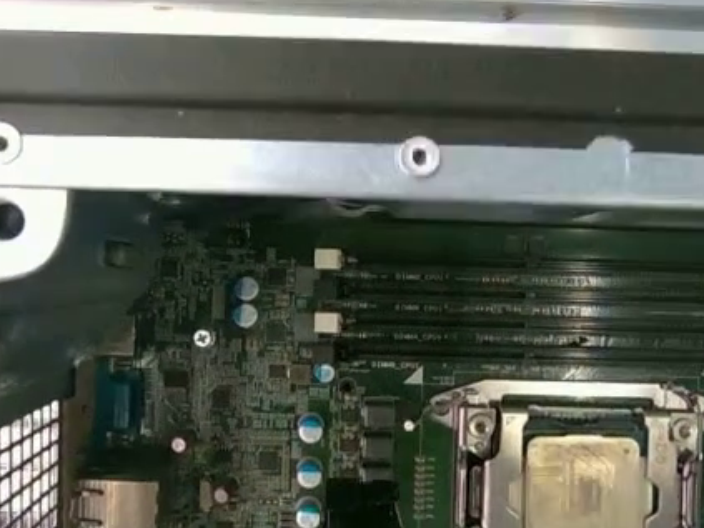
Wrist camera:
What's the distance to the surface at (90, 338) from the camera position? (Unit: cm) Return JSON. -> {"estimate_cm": 15.2}
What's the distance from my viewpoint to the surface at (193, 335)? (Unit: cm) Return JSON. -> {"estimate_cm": 22.2}
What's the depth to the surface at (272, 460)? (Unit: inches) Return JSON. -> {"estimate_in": 8.8}
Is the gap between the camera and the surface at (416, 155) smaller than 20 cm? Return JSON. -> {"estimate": true}
